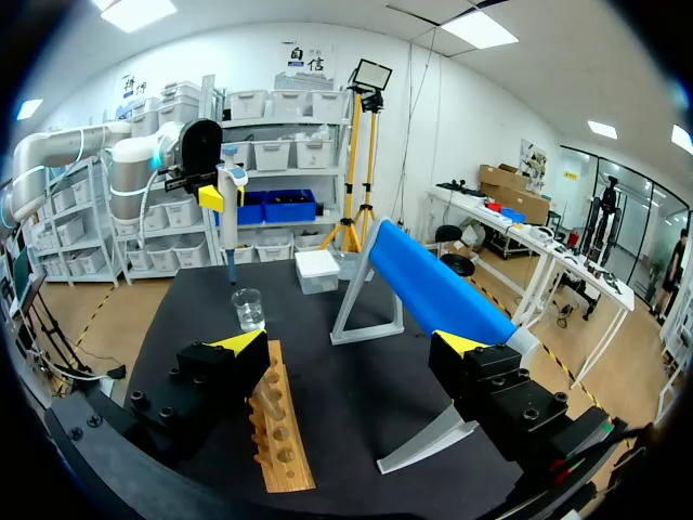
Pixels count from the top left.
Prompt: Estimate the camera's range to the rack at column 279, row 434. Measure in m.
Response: Approximately 0.201 m.

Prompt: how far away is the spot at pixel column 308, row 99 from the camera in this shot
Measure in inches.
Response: Somewhere near 61.0 in.

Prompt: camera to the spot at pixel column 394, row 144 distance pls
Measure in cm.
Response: Estimated at 232.3 cm.

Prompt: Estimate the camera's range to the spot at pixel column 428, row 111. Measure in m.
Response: Roughly 2.252 m from the viewpoint.

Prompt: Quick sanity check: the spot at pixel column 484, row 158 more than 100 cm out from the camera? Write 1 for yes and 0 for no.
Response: 1

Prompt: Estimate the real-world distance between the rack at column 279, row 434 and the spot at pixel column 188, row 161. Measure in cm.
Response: Approximately 38.9 cm.

